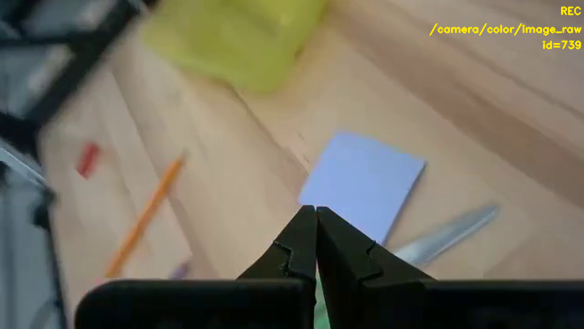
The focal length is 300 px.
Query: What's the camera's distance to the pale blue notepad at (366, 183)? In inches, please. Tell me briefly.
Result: Somewhere near 9.0 inches.
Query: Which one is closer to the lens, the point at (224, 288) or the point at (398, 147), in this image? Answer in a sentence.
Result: I'd say the point at (224, 288).
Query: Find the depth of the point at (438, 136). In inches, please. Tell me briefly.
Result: 8.7 inches from the camera.
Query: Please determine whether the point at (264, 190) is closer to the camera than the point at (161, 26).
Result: Yes
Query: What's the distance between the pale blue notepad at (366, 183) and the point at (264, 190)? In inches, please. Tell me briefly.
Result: About 3.7 inches.
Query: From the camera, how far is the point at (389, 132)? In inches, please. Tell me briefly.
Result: 9.4 inches from the camera.
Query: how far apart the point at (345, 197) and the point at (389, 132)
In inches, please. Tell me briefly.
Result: About 2.5 inches, straight-line.
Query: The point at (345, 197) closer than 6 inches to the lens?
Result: No
